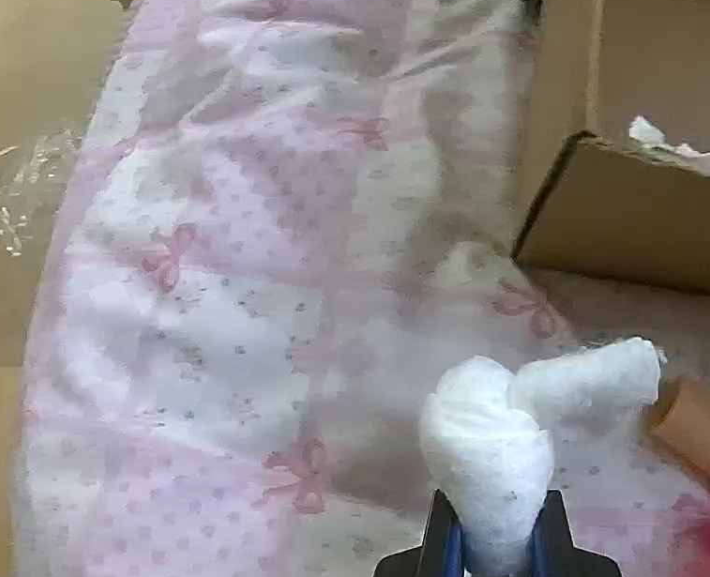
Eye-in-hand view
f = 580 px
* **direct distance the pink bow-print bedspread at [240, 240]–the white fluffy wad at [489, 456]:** 127 mm
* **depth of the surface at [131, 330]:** 192 mm
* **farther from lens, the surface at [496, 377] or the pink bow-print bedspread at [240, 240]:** the pink bow-print bedspread at [240, 240]
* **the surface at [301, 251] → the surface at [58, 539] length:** 124 mm
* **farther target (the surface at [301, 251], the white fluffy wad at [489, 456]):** the surface at [301, 251]
